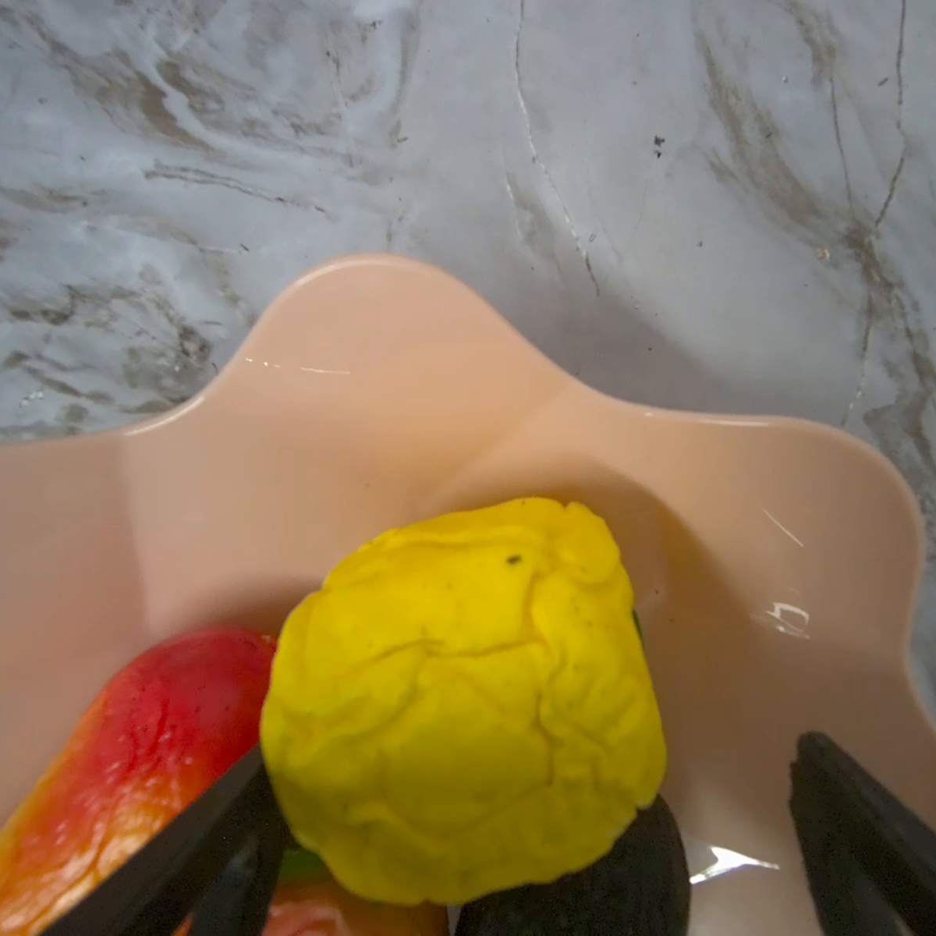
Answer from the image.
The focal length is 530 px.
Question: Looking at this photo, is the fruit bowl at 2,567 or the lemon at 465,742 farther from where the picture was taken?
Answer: the fruit bowl

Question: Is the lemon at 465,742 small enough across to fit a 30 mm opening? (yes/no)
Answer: no

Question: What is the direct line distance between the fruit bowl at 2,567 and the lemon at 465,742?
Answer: 94 mm

